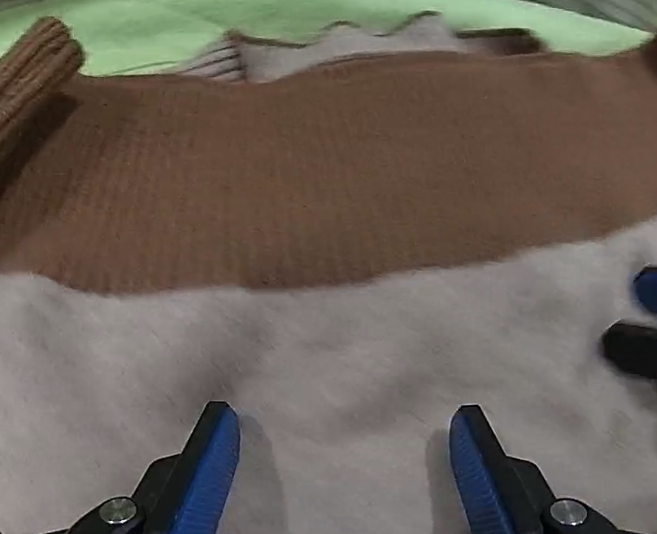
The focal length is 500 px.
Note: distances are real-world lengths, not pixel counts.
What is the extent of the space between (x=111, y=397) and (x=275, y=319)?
4.7 cm

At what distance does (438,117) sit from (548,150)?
4.6 centimetres

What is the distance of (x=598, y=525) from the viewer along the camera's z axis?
0.066 meters

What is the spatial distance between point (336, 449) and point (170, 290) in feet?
0.196

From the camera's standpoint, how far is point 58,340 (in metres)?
0.116

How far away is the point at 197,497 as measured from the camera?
3.27 inches

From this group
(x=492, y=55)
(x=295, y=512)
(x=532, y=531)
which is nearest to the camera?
(x=532, y=531)

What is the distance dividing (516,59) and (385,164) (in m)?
0.100

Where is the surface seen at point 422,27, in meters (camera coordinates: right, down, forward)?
(0.042, -0.111, 0.210)

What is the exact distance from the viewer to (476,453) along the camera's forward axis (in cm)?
9.4

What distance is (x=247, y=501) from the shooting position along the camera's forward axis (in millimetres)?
105

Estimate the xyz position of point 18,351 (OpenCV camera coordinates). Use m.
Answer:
(-0.081, 0.021, 0.111)

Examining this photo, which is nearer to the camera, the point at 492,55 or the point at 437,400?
the point at 437,400

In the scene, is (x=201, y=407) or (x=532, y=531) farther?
(x=201, y=407)

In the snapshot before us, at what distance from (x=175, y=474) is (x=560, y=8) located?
0.996ft

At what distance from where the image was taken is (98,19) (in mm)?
189

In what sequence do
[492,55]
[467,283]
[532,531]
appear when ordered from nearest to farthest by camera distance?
[532,531] → [467,283] → [492,55]

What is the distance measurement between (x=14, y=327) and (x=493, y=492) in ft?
0.397

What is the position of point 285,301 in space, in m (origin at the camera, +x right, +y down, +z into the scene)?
(-0.011, 0.009, 0.134)

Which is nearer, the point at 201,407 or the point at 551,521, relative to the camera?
the point at 551,521

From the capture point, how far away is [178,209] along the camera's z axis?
0.472 ft

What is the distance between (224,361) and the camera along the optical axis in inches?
4.83

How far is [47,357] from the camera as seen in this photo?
4.44 inches
